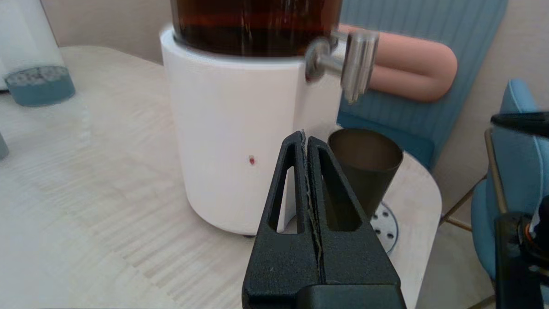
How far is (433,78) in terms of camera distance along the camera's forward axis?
1.054 meters

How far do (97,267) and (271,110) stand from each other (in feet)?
0.991

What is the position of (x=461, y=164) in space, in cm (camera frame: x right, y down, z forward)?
(73.3, 4.0, 116.2)

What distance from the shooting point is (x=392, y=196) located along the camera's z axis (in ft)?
1.662

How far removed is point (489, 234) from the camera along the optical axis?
815 mm

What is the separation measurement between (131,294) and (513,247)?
56.1 centimetres

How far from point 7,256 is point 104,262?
0.420 feet

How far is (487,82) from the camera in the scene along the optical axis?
98.5cm

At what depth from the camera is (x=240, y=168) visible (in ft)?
1.090

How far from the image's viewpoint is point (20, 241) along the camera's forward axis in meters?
0.406

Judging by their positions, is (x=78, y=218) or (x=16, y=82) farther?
(x=16, y=82)

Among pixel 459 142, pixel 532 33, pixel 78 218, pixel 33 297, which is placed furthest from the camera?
pixel 459 142

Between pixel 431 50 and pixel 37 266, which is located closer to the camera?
pixel 37 266

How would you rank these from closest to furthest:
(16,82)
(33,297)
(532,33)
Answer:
(33,297), (16,82), (532,33)

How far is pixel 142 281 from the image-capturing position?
1.191 ft

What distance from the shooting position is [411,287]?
367mm

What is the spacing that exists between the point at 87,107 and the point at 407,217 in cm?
74.9

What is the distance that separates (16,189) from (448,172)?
1347 millimetres

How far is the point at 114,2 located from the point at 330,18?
3.601 feet

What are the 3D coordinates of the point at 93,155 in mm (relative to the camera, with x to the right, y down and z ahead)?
(-347, 2, 568)

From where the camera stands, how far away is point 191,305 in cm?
34.0

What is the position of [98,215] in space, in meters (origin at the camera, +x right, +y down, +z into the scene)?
(-0.264, 0.092, 0.445)

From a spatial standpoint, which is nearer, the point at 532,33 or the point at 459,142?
the point at 532,33
